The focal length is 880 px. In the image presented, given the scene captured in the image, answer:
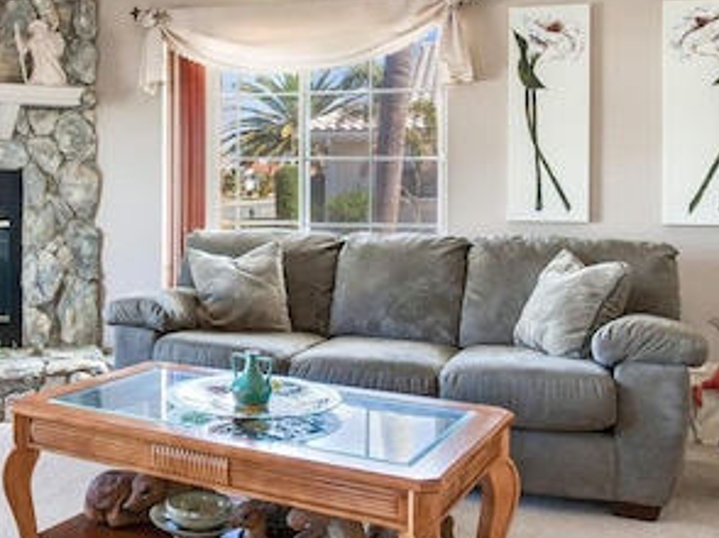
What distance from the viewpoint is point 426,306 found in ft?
12.8

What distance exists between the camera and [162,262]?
465cm

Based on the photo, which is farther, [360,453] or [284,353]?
[284,353]

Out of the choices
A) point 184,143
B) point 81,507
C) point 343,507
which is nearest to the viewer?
point 343,507

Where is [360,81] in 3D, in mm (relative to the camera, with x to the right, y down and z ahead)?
(-4, -972, 4557)

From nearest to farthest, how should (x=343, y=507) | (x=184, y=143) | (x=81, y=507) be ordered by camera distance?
1. (x=343, y=507)
2. (x=81, y=507)
3. (x=184, y=143)

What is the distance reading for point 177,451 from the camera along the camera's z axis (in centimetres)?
222

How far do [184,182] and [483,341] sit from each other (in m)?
1.79

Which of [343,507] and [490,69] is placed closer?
[343,507]

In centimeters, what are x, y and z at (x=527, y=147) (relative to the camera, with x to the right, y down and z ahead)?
(77, -58, 433)

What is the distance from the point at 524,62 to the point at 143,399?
2.61m

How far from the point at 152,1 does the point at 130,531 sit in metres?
2.99

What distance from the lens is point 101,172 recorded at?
4637 millimetres

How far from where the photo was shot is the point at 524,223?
14.4 ft

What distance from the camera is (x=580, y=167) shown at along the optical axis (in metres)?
4.31

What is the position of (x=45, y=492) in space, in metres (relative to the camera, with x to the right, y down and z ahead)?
(-1.15, 0.83, 3.13)

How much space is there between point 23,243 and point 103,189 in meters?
0.53

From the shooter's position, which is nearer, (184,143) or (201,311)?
(201,311)

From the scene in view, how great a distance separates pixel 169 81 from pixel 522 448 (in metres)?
2.60

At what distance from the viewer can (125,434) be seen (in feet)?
7.51

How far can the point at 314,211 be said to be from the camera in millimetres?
4641

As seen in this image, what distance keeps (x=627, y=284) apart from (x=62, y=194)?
9.18 ft

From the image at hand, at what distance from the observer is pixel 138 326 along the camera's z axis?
3.69 m
